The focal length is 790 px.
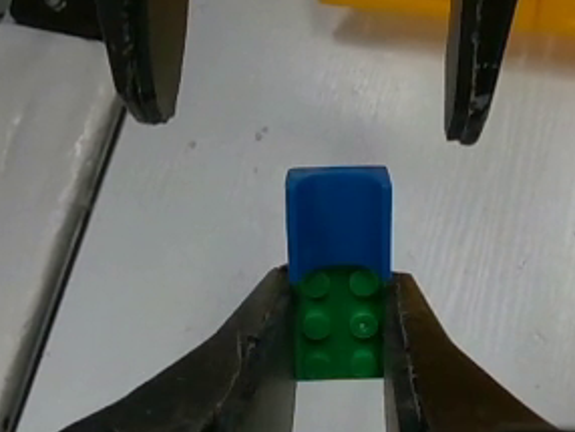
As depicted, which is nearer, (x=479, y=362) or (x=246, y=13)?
(x=479, y=362)

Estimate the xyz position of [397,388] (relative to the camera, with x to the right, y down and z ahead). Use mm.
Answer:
(13, 20, 93)

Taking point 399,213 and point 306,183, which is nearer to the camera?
point 306,183

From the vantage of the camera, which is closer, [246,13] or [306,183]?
[306,183]

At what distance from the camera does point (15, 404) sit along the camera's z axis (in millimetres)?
446

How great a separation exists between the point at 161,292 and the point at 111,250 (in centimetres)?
4.0

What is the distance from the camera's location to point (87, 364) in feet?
1.435

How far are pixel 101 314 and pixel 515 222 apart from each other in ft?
0.749

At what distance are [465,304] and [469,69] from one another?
301 millimetres

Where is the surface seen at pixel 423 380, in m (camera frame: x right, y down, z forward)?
(0.016, 0.019, 0.091)

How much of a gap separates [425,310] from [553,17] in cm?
31.0

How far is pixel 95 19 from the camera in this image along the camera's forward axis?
0.485 metres

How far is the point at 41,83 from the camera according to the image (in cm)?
48.7

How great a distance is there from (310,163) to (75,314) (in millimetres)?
153

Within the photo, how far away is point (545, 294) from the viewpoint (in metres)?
0.385

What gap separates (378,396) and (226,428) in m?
0.018

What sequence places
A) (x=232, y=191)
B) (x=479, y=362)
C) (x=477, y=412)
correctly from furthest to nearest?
(x=232, y=191) → (x=479, y=362) → (x=477, y=412)

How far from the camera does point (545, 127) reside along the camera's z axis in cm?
40.7

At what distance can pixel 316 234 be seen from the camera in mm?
125

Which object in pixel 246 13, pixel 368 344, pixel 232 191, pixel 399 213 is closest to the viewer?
pixel 368 344

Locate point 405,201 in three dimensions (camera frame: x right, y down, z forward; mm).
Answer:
(63, -8, 417)

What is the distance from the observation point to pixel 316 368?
0.343ft

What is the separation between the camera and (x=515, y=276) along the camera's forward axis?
0.391 metres
